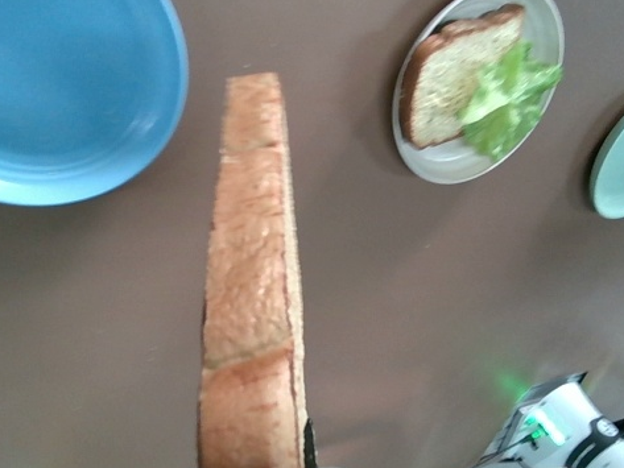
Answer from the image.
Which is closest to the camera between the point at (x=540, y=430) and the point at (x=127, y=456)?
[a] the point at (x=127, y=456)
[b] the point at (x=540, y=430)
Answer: a
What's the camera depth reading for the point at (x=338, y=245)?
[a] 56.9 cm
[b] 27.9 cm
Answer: a
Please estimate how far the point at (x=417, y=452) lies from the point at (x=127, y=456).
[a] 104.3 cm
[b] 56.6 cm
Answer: b
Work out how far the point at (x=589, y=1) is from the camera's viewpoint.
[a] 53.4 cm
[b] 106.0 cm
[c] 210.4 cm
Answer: a
